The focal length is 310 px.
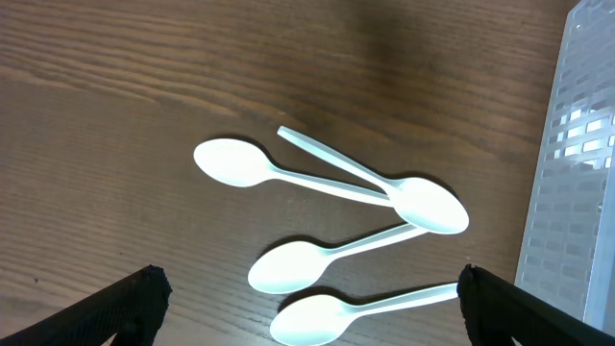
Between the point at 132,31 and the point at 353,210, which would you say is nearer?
the point at 353,210

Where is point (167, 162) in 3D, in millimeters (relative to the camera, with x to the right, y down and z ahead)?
(-124, -9, 272)

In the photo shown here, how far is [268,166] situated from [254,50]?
10.6 cm

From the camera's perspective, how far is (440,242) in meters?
0.252

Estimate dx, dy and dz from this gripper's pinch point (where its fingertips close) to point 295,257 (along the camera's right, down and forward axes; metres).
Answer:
(-0.011, 0.033, 0.154)

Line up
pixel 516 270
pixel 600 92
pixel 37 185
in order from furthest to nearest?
pixel 37 185 → pixel 516 270 → pixel 600 92

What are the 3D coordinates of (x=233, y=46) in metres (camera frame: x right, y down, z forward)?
(-0.069, -0.114, 0.278)

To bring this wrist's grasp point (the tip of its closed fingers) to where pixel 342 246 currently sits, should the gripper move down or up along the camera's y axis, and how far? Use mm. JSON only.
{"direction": "down", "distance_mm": 26}

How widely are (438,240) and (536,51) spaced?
18.1 cm

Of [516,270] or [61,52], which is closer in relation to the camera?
[516,270]

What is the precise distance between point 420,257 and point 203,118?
217 mm

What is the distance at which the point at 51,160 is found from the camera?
0.279 meters

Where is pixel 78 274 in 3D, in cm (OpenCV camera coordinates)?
(-20.1, 8.7, 26.7)

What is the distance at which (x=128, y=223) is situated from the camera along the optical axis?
0.882 feet

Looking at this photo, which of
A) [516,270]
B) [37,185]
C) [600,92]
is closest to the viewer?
[600,92]

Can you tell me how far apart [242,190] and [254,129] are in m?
0.054

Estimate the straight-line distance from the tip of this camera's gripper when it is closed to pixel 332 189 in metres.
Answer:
0.167

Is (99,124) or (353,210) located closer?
(353,210)

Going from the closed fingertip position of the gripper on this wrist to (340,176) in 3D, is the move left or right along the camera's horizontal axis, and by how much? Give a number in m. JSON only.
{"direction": "right", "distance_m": 0.027}

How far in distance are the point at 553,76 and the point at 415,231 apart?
176 mm

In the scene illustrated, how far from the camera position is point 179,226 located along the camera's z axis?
0.266 m

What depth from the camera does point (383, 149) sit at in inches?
10.29

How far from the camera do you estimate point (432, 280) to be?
24.9 cm

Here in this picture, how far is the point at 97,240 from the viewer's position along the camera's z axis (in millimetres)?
269

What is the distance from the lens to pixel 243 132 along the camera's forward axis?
0.270 meters

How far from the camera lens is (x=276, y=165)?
26.5cm

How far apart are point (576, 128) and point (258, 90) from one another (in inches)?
9.51
